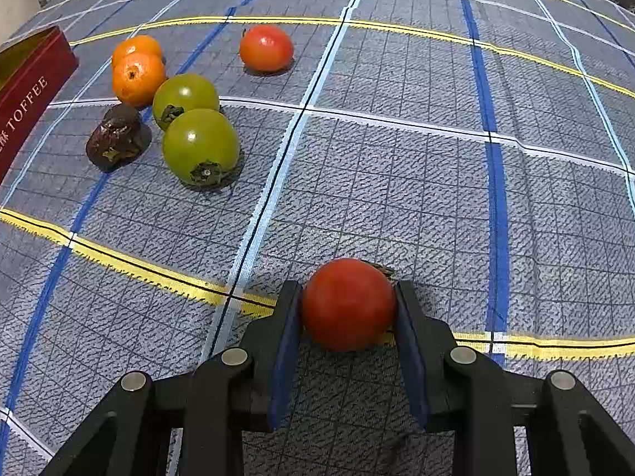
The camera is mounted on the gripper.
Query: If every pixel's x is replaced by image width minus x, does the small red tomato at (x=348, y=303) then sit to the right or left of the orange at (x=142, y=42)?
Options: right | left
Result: left
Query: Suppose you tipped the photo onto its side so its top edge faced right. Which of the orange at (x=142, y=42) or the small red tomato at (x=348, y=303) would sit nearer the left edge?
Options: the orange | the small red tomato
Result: the small red tomato
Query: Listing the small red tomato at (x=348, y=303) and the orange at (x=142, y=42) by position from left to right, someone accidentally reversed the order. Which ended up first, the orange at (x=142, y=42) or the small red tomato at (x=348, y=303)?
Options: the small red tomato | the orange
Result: the small red tomato
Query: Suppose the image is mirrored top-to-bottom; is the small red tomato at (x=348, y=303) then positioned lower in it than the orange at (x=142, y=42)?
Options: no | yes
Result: no
